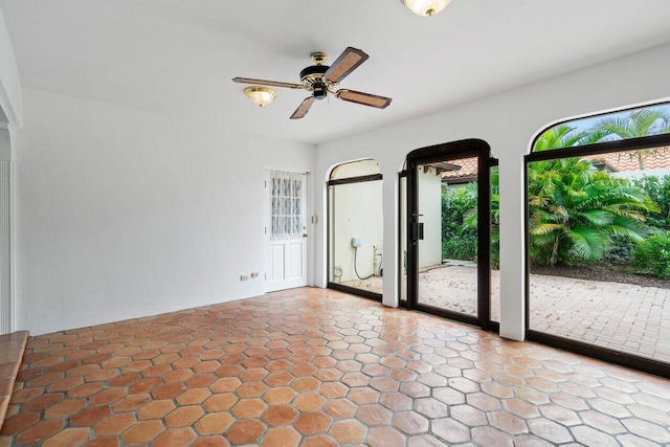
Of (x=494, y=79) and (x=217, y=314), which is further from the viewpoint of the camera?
(x=217, y=314)

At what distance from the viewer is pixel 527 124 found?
10.8ft

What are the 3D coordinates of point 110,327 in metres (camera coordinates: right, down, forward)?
(-2.61, 1.20, 3.75)

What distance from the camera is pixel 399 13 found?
217cm

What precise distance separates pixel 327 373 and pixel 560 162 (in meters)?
3.85

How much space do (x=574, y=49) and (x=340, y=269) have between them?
4.46 m

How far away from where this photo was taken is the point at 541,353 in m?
3.04

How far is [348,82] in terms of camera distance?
3246 millimetres

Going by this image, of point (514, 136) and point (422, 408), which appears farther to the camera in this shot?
point (514, 136)

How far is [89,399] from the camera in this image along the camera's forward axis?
229 cm

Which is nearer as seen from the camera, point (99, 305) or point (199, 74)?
point (199, 74)

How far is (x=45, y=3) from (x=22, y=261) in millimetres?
2668

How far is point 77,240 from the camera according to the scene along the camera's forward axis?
3701 millimetres

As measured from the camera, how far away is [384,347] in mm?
3186

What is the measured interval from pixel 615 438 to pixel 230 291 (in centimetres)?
446

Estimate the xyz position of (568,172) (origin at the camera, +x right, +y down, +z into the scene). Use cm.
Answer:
(297, -65, 410)

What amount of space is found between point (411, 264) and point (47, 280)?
14.1 ft

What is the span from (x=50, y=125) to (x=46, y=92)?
341 millimetres

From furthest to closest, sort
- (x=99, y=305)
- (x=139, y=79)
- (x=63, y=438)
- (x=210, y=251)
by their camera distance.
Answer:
(x=210, y=251)
(x=99, y=305)
(x=139, y=79)
(x=63, y=438)

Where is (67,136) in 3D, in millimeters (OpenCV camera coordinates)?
(-3008, -977, 3635)

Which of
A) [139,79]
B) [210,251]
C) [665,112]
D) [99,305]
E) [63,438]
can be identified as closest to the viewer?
[63,438]

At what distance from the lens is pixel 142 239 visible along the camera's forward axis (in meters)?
4.14

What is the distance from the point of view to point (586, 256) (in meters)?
3.87
